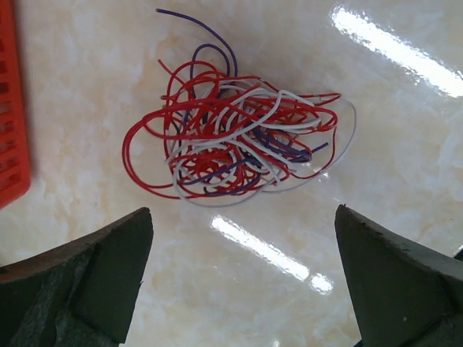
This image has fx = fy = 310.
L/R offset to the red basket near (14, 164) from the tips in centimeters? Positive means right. -18.4
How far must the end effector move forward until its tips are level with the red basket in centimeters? 7.9
